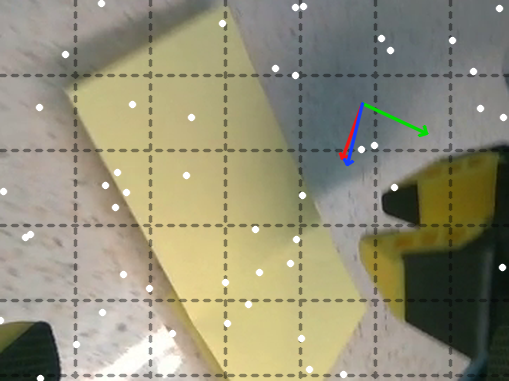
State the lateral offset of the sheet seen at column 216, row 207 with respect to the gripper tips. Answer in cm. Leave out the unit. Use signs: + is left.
2.7

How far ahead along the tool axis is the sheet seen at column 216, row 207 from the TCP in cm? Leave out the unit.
15.2

